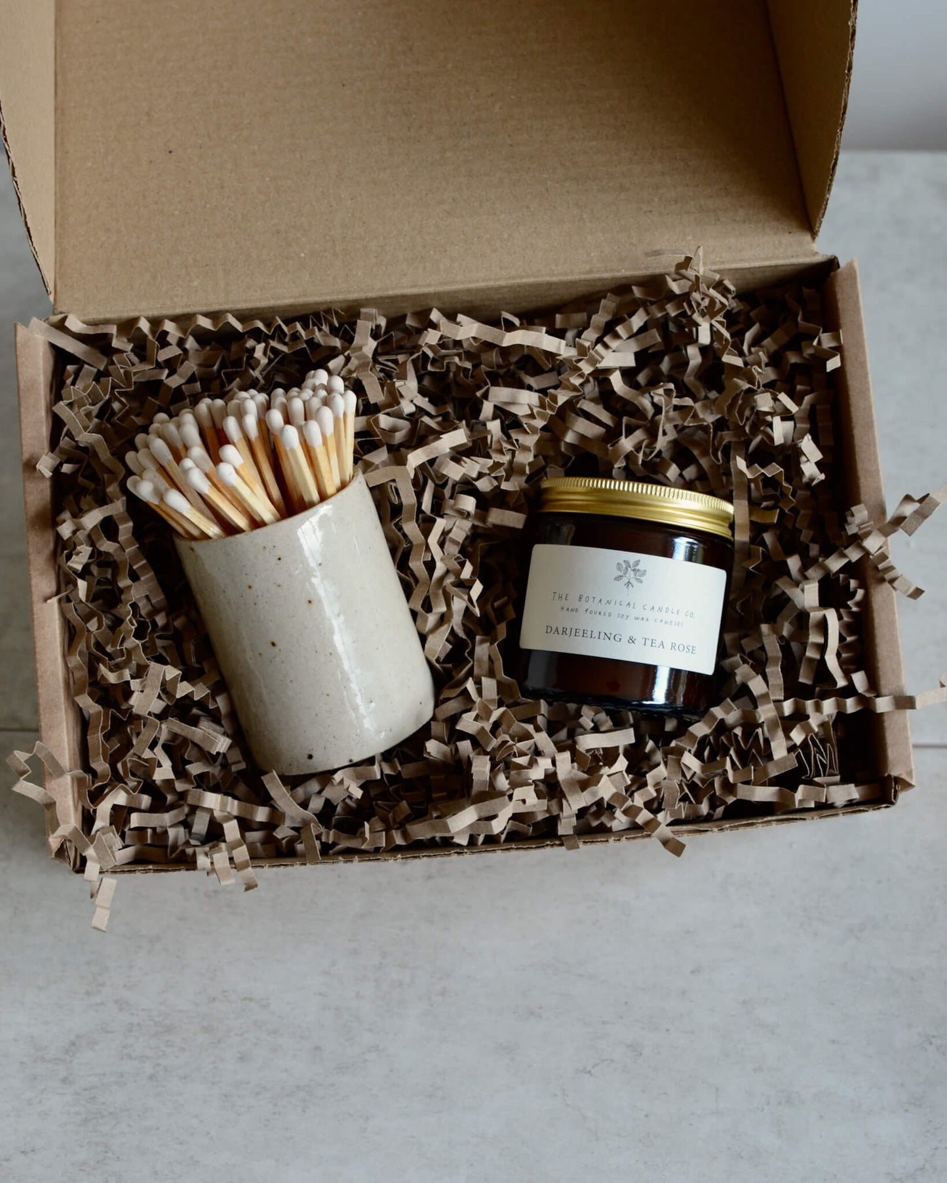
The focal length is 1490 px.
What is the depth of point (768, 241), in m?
0.487
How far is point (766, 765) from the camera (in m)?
0.487
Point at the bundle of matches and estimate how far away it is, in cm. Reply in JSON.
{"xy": [246, 457], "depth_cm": 44.0}
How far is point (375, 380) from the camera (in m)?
0.494
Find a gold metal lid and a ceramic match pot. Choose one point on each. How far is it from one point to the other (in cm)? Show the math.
Gold metal lid: at (637, 503), depth ≈ 46.7 cm
Ceramic match pot: at (312, 635), depth ≈ 45.7 cm
Offset across the image ≈ 10.9 cm
Depth offset = 46.7 - 45.7 = 1.0 cm
Straight-line distance = √(offset across the image² + depth offset²) = √(10.9² + 1.0²) = 10.9 cm
